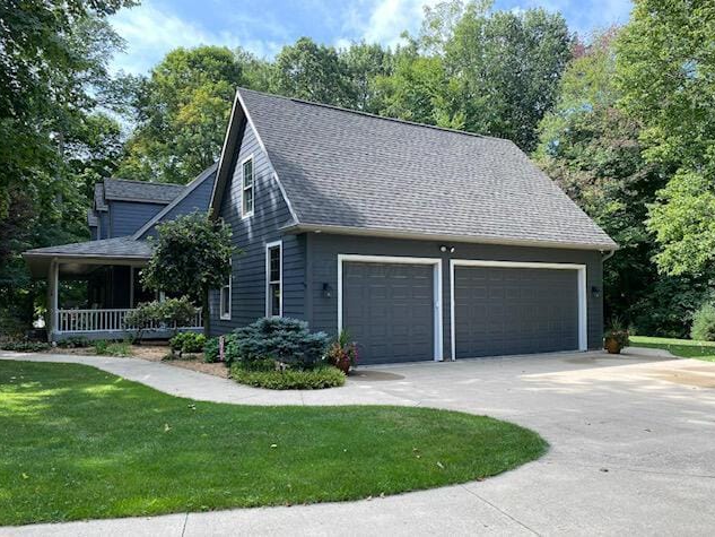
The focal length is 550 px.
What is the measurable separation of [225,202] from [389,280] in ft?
22.2

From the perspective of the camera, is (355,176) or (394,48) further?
(394,48)

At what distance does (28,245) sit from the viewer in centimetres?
2181

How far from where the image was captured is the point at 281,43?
38.4m

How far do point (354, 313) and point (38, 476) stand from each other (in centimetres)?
763

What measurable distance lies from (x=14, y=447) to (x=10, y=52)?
23.6 ft

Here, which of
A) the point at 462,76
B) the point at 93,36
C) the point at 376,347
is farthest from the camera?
the point at 462,76

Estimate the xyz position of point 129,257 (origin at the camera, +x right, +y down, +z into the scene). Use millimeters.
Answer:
(-7062, -349, 16960)

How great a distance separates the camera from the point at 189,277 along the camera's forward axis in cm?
1261

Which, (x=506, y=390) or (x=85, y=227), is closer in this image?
(x=506, y=390)

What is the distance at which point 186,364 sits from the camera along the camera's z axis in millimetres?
11965

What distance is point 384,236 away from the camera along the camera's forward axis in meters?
11.7

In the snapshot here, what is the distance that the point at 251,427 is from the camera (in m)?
5.87

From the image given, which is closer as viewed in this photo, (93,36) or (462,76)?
(93,36)

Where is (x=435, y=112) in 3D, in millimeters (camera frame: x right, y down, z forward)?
(4348, -8697, 30558)

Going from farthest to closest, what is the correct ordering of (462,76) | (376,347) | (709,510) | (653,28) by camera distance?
(462,76) → (653,28) → (376,347) → (709,510)

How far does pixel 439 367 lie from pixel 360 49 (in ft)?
112

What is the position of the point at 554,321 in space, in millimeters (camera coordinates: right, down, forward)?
(5110, 1381, 14237)

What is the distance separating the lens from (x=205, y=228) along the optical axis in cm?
1287

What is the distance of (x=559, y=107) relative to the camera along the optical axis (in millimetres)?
27677

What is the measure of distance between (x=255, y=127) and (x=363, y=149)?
2.82m

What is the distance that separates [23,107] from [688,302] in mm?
23437

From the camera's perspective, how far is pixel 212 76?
3735 centimetres
